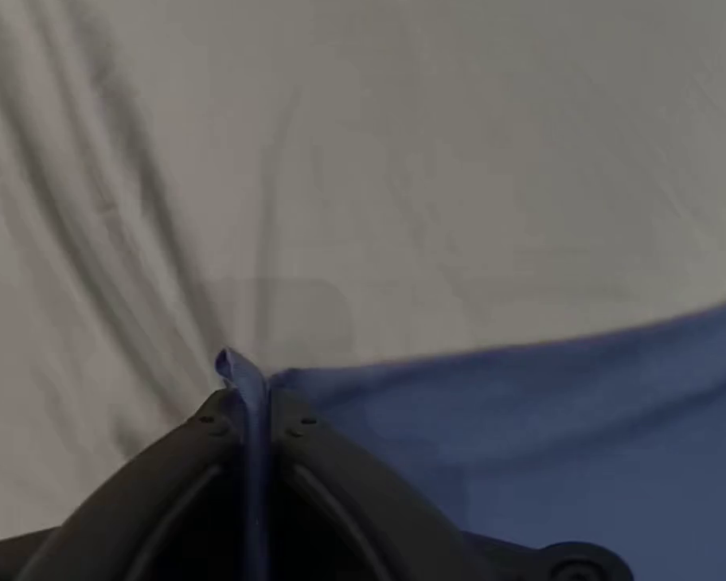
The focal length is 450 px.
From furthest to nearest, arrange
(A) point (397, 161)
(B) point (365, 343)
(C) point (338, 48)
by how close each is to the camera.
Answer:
1. (C) point (338, 48)
2. (A) point (397, 161)
3. (B) point (365, 343)

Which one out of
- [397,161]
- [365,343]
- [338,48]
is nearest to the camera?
[365,343]

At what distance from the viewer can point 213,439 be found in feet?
0.287

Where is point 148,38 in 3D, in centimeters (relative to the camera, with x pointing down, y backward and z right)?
(-12.9, -18.8, -10.7)

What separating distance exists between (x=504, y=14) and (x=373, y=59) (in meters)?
0.078

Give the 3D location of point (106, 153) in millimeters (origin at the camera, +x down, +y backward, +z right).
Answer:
(-54, -157, -104)

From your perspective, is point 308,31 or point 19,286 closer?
point 19,286

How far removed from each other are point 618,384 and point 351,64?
15.9 centimetres

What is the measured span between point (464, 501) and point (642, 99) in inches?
6.98

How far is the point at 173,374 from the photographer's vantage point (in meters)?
0.125

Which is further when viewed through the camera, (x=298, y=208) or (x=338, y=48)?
(x=338, y=48)

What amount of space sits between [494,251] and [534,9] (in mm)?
145

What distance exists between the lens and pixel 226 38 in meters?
0.185

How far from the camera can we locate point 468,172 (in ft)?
0.508

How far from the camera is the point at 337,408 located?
124 mm

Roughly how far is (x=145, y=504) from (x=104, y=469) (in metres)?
0.062

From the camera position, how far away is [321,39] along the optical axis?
183 mm

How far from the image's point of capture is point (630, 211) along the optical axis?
0.149 m

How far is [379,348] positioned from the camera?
0.131 m

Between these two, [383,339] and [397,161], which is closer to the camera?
[383,339]

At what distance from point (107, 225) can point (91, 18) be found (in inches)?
6.37

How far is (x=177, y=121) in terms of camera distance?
164 millimetres

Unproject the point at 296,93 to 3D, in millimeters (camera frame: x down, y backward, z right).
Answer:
(-79, -169, -25)
